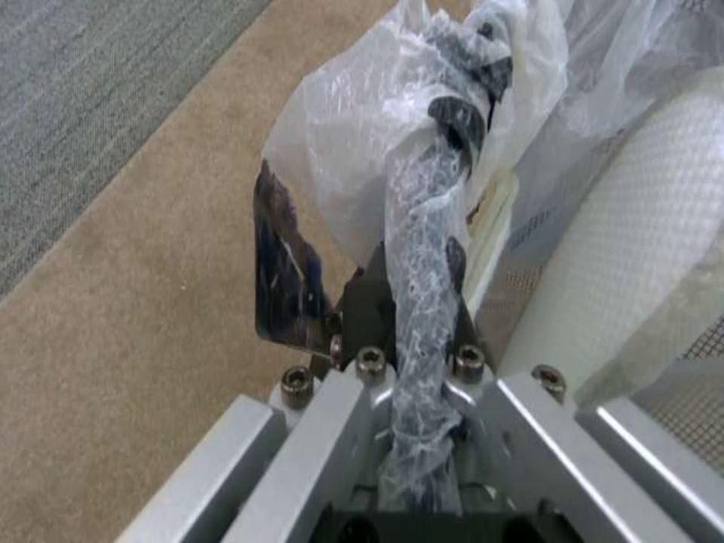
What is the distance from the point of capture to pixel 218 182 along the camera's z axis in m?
0.499

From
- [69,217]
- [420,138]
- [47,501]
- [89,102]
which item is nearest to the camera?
[420,138]

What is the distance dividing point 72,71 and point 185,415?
17.82 inches

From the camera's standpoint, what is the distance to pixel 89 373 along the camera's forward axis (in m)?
0.389

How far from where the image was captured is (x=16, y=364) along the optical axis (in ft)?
1.256

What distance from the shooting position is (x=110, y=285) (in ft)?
1.402

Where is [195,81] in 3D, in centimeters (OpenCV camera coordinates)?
(-26.0, -22.6, 56.9)

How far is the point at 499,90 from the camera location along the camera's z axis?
0.132 meters

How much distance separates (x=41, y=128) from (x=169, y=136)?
0.562 ft

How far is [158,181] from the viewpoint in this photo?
487 mm

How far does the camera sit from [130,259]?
442 mm

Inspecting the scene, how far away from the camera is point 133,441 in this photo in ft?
1.216

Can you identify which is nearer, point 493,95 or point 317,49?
point 493,95

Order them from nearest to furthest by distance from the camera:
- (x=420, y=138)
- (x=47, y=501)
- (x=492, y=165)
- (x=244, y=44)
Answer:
(x=420, y=138), (x=492, y=165), (x=47, y=501), (x=244, y=44)

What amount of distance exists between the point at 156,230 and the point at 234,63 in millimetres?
253

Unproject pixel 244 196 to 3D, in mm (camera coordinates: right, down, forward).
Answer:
(-159, -79, 495)

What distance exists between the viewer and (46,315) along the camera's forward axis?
0.405m

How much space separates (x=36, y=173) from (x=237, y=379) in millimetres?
353

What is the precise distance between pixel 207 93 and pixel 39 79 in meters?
0.238

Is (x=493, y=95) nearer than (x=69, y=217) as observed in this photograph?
Yes

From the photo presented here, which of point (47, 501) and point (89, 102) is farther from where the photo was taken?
point (89, 102)

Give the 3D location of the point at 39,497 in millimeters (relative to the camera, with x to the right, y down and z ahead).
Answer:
(-304, 156, 343)

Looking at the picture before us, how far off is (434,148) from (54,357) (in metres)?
0.453
